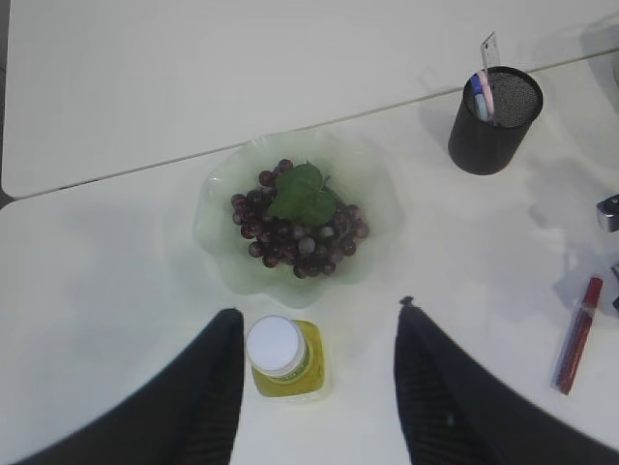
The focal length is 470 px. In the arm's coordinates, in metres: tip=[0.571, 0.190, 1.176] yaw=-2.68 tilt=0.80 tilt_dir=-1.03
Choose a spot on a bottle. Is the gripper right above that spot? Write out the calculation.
Bottle: pixel (282, 359)
Going straight down, the gripper lands at: (344, 414)
Error right in the image ≈ -0.039 m
Error up in the image ≈ 0.026 m
Image right, in the arm's axes = (cos(yaw), sin(yaw)) = (cos(-2.68), sin(-2.68)) = (-0.895, -0.445)
Image up, in the arm's axes = (-sin(yaw), cos(yaw)) = (0.445, -0.895)
Move = error right × image right + error up × image up = -0.039 × (-0.895, -0.445) + 0.026 × (0.445, -0.895) = (0.046, -0.006) m
Goal = tip + move = (0.571, 0.190) + (0.046, -0.006) = (0.617, 0.184) m
Distance to move = √(0.046² + (-0.006)²) = 0.046 m
Lined up (within 0.02 m)? 0.046 ≥ 0.02, so no
